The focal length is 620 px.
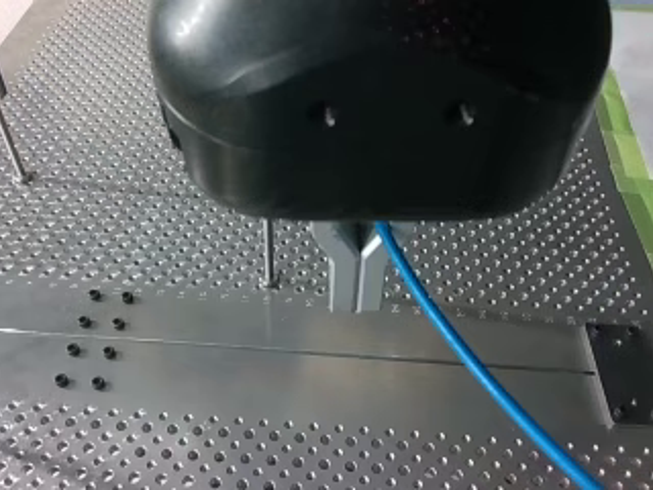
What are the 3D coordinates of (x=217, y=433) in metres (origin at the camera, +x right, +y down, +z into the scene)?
(-0.086, 0.148, 0.481)

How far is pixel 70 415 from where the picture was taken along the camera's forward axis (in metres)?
0.484

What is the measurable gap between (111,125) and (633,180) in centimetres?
61.1

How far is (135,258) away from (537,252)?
400 millimetres

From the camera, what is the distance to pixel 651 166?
74.1 cm

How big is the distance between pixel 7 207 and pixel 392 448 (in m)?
0.460

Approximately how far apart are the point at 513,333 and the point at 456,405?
96 millimetres

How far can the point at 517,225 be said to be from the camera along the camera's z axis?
65.6cm

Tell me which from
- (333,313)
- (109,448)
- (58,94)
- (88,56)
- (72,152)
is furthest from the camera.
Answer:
(88,56)

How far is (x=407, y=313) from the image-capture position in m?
0.572

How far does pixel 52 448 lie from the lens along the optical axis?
18.29 inches

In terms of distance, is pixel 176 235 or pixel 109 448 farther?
pixel 176 235

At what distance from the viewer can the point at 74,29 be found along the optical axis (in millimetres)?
889

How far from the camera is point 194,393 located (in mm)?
504

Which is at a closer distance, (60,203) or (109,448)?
(109,448)

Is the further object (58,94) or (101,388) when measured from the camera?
(58,94)

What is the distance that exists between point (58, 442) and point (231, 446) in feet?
0.435

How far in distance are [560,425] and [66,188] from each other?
0.536m

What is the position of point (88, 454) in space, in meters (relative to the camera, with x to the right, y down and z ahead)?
(-0.181, 0.159, 0.464)

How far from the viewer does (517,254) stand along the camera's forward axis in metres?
0.629

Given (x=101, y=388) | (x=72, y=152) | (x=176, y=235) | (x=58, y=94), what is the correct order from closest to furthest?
(x=101, y=388) < (x=176, y=235) < (x=72, y=152) < (x=58, y=94)

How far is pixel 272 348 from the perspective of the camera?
539mm

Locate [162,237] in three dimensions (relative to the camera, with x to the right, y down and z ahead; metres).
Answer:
(-0.165, -0.007, 0.620)
